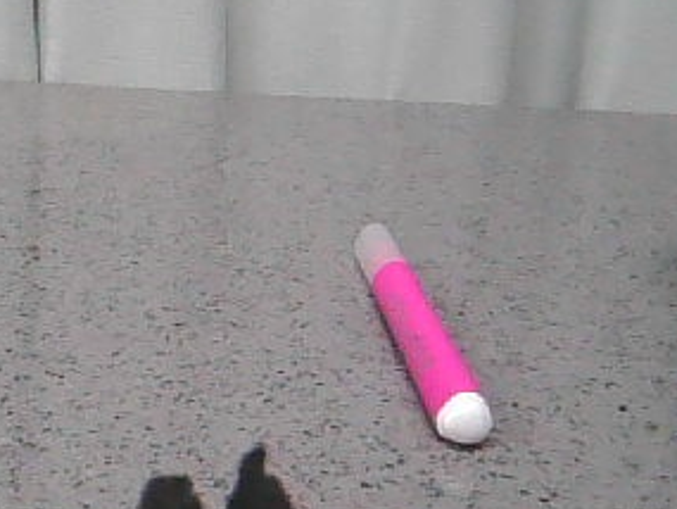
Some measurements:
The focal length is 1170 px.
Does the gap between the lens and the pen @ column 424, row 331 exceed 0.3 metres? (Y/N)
Y
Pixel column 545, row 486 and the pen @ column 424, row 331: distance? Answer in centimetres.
~6.4 centimetres
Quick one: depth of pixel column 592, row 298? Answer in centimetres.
~42.8 centimetres
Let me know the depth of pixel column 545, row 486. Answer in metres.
~0.311 metres
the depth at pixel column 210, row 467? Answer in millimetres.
~302 millimetres
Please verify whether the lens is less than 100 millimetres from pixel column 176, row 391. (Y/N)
N
